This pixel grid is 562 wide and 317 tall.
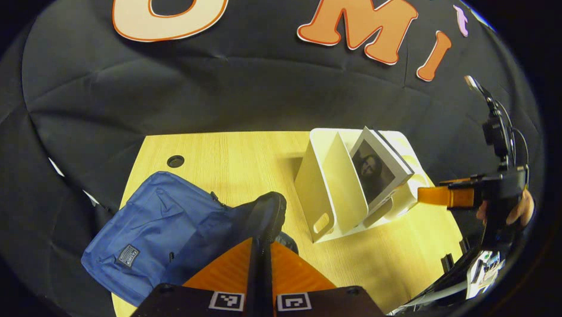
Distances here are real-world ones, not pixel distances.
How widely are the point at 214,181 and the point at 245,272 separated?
1.478 ft

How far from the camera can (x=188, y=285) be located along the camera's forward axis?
6.7 cm

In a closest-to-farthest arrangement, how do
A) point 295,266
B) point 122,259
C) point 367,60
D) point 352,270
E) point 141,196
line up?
point 295,266 < point 122,259 < point 141,196 < point 352,270 < point 367,60

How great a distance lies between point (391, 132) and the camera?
1.688ft

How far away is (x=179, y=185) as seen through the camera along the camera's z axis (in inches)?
13.70

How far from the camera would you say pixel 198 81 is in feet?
1.436

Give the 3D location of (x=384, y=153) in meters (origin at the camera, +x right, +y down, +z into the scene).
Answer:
(0.223, -0.014, 0.369)

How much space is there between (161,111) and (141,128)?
0.114 metres

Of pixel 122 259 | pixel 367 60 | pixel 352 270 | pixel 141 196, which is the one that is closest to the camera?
pixel 122 259

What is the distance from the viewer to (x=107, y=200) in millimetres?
572

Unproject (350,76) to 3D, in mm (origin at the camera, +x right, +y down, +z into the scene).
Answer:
(224, -288, 522)

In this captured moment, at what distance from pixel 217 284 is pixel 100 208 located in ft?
2.993

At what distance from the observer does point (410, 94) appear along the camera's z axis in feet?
2.073

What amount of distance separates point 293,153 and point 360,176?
26.6cm

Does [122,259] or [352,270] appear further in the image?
[352,270]

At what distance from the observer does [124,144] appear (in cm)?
50.3

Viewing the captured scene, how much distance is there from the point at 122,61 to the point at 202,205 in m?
0.460

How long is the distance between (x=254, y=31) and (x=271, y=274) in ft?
1.581

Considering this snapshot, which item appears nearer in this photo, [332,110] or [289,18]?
[289,18]

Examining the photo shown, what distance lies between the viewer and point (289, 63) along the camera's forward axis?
45.0 cm

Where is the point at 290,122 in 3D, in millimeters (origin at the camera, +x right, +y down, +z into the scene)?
(37, -144, 666)

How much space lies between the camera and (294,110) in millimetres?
617

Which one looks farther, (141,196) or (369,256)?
(369,256)
